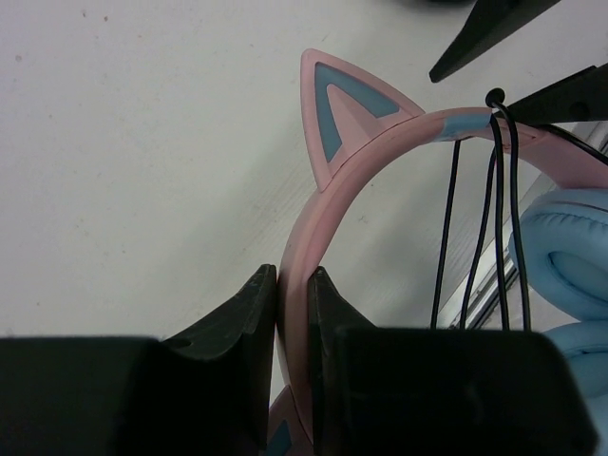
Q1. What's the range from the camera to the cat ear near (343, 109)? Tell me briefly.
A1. 13.9 centimetres or so.

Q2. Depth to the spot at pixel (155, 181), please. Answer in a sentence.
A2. Its depth is about 39.2 centimetres.

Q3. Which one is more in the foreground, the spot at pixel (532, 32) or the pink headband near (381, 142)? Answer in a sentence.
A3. The pink headband near (381, 142) is closer.

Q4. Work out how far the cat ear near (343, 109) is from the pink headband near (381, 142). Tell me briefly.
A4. Around 1.9 centimetres.

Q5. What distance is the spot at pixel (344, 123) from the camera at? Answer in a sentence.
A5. That's 13.8 centimetres.

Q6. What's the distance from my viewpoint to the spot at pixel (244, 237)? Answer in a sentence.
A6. The spot at pixel (244, 237) sits about 38.0 centimetres away.

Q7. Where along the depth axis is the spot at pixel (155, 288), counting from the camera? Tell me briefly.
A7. Around 37.5 centimetres.

